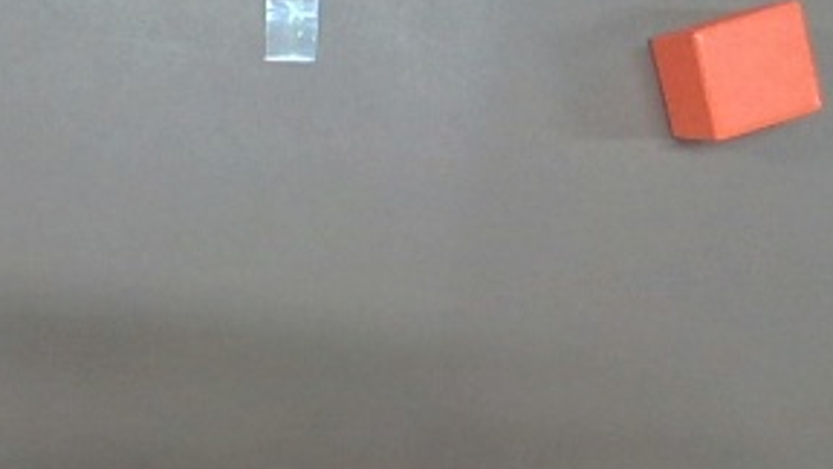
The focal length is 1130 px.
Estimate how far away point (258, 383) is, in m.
0.543
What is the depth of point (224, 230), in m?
0.529
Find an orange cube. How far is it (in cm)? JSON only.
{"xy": [738, 70], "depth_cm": 48.0}
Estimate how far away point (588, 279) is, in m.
0.542
